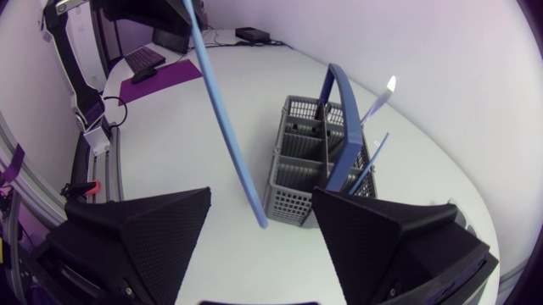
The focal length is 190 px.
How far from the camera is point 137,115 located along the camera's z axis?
510 millimetres

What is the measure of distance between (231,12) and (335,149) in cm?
159.8

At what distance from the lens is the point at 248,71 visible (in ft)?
2.39

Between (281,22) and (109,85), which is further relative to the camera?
(281,22)

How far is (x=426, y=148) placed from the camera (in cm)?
46.7

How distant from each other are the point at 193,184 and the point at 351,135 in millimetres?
306

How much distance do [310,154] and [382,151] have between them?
0.875 feet

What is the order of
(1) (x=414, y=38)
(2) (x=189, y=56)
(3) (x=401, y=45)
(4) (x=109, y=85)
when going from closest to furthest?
(1) (x=414, y=38)
(3) (x=401, y=45)
(4) (x=109, y=85)
(2) (x=189, y=56)

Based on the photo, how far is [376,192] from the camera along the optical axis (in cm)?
23.3

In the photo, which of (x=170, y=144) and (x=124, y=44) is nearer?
(x=170, y=144)

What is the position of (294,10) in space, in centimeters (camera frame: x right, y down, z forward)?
(16.5, -70.3, 84.2)

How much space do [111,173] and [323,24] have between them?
0.96m

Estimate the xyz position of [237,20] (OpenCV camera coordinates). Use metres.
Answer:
(-0.212, -1.007, 1.354)

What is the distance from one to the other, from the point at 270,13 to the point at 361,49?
2.188 ft

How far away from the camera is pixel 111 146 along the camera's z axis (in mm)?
363

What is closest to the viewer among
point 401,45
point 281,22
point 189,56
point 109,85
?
point 401,45

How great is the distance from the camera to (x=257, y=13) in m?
1.11

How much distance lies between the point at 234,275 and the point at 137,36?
191.62 inches

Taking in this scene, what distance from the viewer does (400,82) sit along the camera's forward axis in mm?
559

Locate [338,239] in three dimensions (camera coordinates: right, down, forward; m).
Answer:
(0.033, 0.044, 0.075)

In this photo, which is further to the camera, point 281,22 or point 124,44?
point 124,44

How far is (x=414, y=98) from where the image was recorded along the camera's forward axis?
0.53 m

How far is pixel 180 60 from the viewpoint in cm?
82.4
